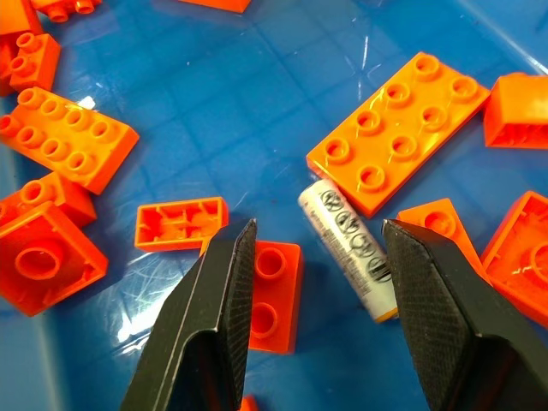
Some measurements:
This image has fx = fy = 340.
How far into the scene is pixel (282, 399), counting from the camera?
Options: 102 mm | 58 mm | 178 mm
102 mm
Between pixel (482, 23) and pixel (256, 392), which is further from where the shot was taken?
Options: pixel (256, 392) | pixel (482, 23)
pixel (482, 23)
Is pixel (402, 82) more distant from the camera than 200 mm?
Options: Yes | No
No
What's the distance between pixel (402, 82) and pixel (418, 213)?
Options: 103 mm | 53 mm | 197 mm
53 mm
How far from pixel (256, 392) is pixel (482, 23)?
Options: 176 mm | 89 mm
176 mm
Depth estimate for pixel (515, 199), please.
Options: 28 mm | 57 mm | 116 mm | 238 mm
116 mm
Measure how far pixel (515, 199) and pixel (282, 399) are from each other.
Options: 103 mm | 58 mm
103 mm
